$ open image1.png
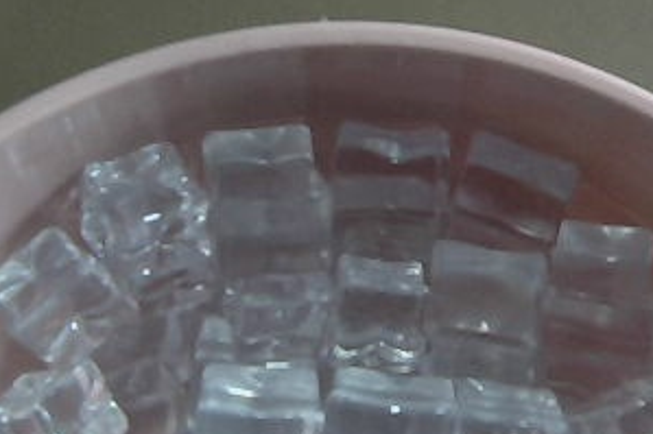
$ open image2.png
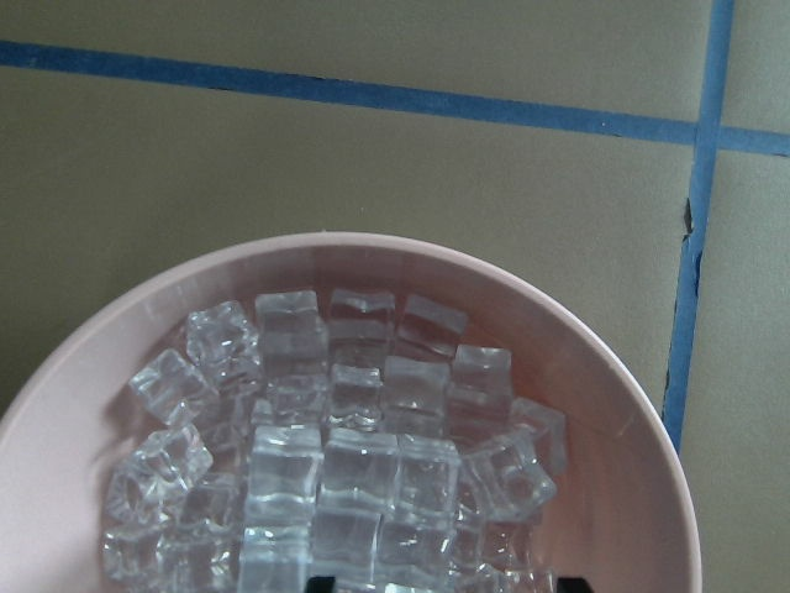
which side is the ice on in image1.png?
Left
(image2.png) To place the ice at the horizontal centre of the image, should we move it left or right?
Right
